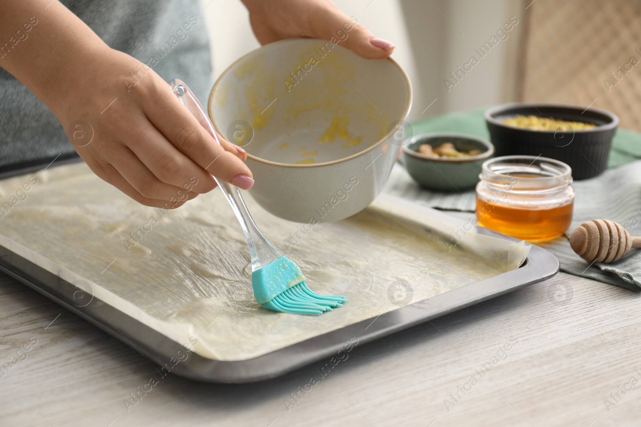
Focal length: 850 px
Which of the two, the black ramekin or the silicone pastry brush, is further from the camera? black ramekin
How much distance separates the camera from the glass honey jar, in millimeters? 630
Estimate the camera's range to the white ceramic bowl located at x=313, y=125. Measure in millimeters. 649
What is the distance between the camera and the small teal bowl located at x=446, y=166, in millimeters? 726
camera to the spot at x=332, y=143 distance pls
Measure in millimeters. 648
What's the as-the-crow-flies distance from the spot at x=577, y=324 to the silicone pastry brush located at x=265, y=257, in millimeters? 202
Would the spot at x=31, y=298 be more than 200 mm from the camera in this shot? Yes.
